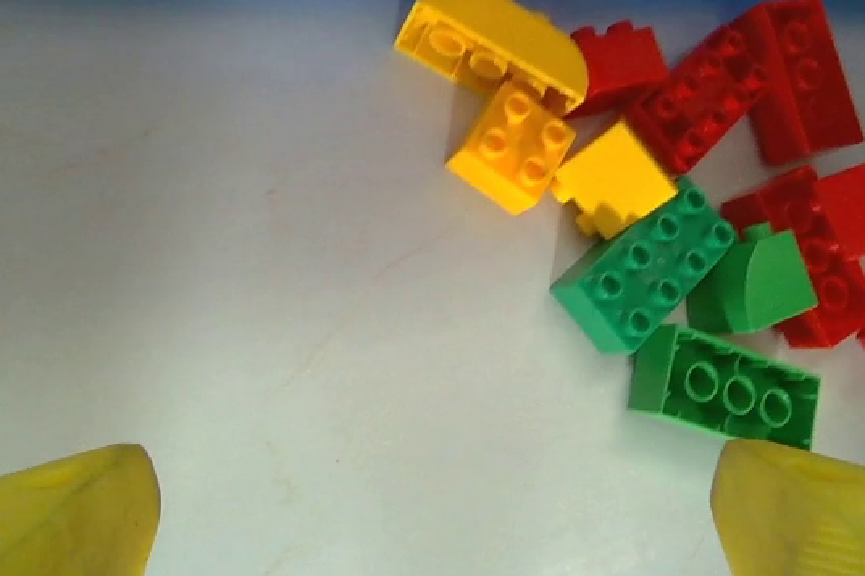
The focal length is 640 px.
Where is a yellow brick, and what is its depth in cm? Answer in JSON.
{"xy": [614, 183], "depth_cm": 21.7}
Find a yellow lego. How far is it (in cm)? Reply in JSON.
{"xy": [463, 29], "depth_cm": 20.2}
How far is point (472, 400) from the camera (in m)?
0.21
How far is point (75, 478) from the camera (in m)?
0.08
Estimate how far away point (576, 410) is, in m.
0.22
